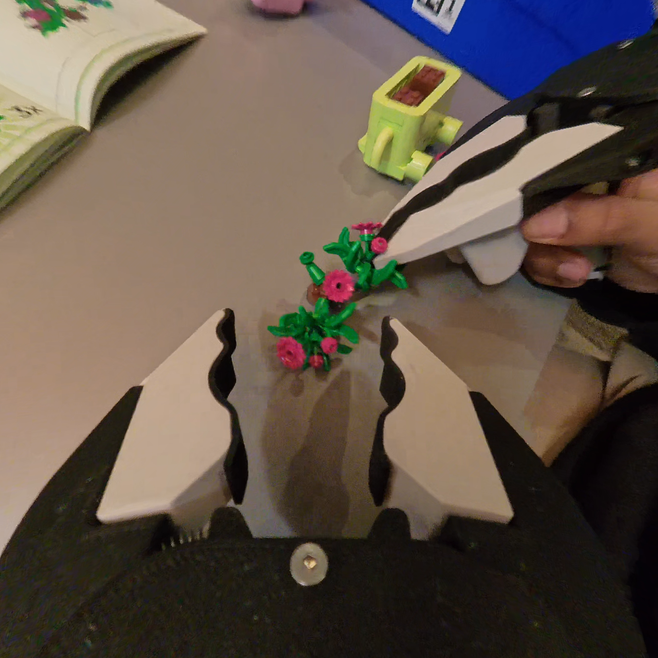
Along the viewing direction, how far away is pixel (649, 5)? Use millimetres.
Answer: Somewhere near 228 mm.
closer one? pixel (292, 638) / pixel (209, 121)
Answer: Pixel (292, 638), it seems.
Tell me the distance from the viewpoint to pixel (352, 387). Use millimetres.
Answer: About 174 mm.
Which is nearer in depth, pixel (150, 295) or pixel (637, 400)?
Answer: Pixel (150, 295) is closer to the camera.
Estimate how far from the lens pixel (544, 255) is. Use millimetres.
Answer: 193 mm from the camera.
Find the real distance, not the image one, between pixel (649, 5) and pixel (292, 638). Use millimetres.
Answer: Best guess: 375 mm.
